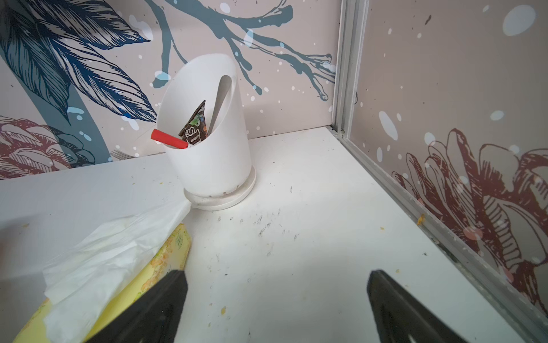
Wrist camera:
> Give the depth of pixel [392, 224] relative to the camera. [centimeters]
Maybe 25.0 centimeters.
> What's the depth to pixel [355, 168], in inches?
Its depth is about 13.7 inches.
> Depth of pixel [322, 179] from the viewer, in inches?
It's 13.0 inches away.
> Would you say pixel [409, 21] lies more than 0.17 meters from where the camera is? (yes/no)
Yes
